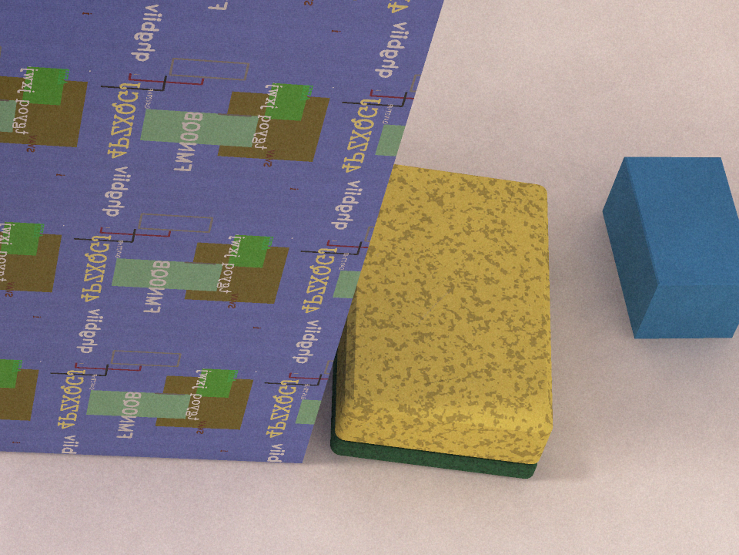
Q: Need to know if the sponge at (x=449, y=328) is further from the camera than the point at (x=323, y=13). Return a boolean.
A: true
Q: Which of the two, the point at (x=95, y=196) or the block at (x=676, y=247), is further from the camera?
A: the block at (x=676, y=247)
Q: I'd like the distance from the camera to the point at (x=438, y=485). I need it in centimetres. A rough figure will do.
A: 75 cm
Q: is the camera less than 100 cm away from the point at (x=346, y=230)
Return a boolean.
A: true
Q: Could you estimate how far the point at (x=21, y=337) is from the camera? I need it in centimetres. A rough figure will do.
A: 69 cm
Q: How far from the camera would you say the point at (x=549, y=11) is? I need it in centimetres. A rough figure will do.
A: 86 cm
